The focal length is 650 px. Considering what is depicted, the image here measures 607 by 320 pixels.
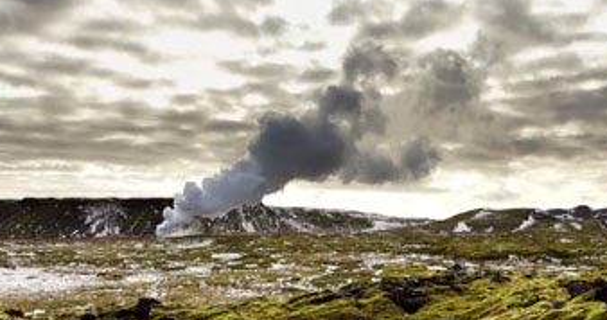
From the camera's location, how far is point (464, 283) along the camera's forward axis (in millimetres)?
65369

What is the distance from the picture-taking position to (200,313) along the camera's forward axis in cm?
5860

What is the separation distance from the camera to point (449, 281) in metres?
66.3

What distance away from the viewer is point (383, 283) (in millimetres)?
65346

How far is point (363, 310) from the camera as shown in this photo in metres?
54.2

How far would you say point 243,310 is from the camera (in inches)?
2455

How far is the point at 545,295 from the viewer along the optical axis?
5101 centimetres

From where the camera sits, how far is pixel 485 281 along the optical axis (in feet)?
216

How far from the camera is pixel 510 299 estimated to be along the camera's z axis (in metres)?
51.9
